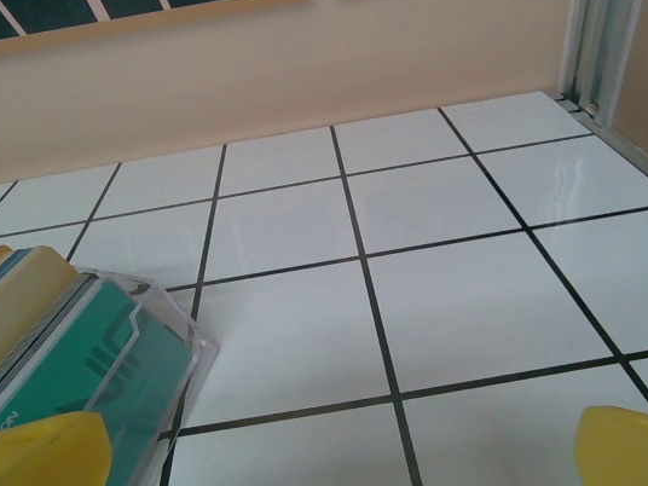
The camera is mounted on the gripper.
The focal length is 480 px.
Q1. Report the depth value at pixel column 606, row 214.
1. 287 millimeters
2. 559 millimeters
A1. 1

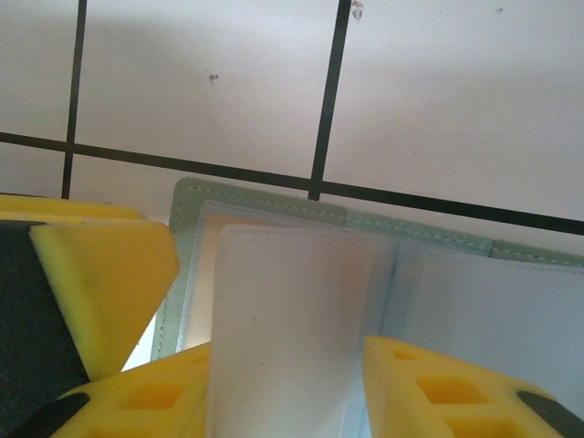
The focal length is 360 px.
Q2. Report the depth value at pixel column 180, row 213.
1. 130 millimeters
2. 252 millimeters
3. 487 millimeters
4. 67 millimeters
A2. 1

